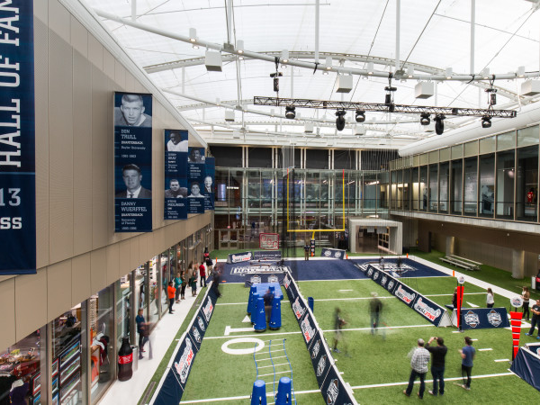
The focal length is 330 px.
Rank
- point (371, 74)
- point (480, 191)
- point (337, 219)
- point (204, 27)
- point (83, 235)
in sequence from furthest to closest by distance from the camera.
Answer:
point (337, 219) > point (480, 191) > point (204, 27) > point (371, 74) > point (83, 235)

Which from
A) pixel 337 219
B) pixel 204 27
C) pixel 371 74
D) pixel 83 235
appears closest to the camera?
pixel 83 235

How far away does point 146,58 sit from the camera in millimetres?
17153

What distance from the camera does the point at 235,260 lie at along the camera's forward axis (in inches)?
926

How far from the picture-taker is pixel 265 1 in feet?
43.0

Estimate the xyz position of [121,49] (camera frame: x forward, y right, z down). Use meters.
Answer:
(8.48, -3.60, -3.76)

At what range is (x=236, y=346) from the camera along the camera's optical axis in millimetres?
10321

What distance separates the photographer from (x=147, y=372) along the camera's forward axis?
9225mm

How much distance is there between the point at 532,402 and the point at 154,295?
1177 cm

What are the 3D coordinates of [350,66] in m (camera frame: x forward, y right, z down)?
(18.87, 4.75, -7.96)

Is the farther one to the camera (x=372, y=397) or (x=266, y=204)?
(x=266, y=204)

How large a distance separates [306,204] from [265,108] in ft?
29.6

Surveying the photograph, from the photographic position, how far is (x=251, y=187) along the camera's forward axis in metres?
30.0

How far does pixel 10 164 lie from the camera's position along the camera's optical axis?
3982mm

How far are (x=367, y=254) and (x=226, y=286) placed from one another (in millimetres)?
14202

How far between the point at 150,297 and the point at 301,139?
21.6 metres

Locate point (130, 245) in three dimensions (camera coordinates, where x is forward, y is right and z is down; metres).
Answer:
(9.55, -3.80, 1.18)

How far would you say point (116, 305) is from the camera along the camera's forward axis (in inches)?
357

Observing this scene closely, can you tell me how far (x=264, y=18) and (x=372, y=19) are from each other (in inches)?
183

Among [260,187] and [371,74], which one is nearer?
[371,74]

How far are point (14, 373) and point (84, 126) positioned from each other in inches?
166

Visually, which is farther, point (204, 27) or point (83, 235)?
point (204, 27)

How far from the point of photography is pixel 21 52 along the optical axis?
4.03 meters
